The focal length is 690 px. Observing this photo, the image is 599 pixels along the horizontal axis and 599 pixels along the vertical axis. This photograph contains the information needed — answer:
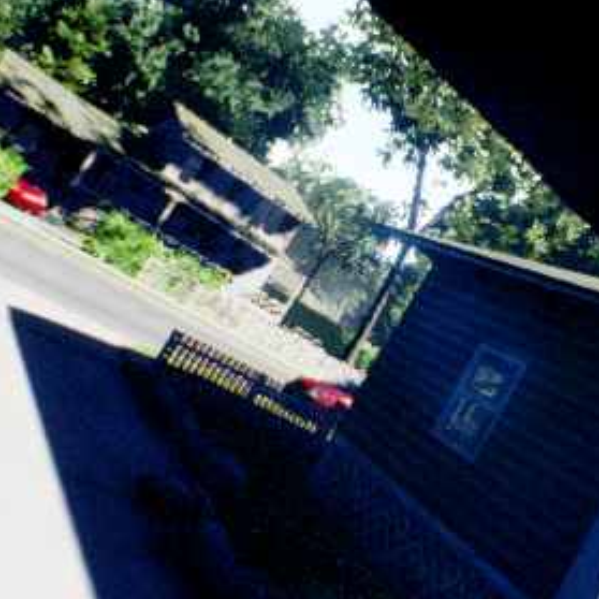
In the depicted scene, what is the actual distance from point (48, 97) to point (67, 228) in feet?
42.5

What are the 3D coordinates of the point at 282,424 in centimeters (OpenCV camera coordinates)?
(-24, 257, 1485)

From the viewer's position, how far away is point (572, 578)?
11.4 feet

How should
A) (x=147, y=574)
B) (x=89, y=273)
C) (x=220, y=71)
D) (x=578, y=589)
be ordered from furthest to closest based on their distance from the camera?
(x=220, y=71), (x=89, y=273), (x=147, y=574), (x=578, y=589)

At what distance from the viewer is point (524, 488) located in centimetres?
856

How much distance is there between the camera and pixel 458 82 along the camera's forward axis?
8.72 ft

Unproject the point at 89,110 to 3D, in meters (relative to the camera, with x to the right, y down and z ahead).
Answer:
(-13.24, -12.43, 46.65)

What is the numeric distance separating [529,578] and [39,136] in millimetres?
41092

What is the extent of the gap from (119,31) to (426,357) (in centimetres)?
5716

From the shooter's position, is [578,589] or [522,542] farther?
[522,542]

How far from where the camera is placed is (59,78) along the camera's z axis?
56.6 m

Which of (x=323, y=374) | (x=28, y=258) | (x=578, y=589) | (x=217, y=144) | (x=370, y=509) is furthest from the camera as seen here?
(x=217, y=144)

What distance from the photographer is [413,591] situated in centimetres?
981

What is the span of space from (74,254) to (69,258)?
0.83 m

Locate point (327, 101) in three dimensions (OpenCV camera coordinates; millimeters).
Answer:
(3177, -20143, 68875)

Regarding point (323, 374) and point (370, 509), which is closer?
point (370, 509)

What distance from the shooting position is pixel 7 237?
20843 millimetres

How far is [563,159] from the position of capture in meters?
2.73

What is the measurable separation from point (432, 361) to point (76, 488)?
576 centimetres

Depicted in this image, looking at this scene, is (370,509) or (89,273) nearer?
(370,509)

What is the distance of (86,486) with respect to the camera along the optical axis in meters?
7.36

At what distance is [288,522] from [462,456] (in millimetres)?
2530

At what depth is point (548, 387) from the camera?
8947 mm
